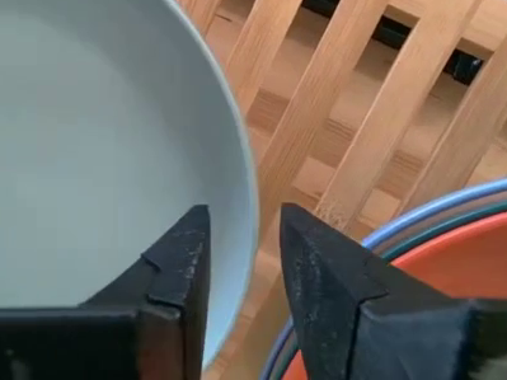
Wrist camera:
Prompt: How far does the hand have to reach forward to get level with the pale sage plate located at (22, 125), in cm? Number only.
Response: 6.1

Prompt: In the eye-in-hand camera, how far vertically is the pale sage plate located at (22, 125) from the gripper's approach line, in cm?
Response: up: 0.8

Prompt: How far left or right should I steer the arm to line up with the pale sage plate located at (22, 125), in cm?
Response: left: 8.4

